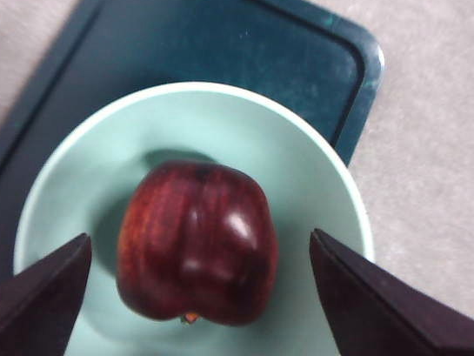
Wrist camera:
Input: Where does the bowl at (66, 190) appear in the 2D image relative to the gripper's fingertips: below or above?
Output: above
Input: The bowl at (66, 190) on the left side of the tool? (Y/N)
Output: Y
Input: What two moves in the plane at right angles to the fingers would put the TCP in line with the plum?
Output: left 3 millimeters and down 11 millimeters
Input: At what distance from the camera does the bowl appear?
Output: approx. 159 millimeters
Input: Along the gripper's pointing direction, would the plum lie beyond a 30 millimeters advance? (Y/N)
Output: N
